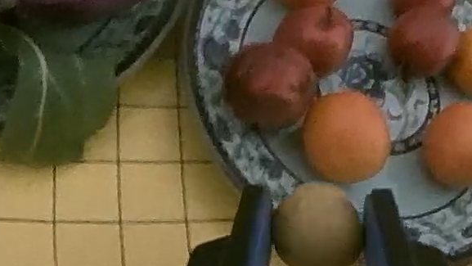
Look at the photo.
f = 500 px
Vertical direction only, in the image: which way is the brown fruit at pixel (271, 78) from the fruit plate at pixel (235, 7), up or down? down
Quick one: the brown fruit at pixel (271, 78) narrower than 20 millimeters? (yes/no) No
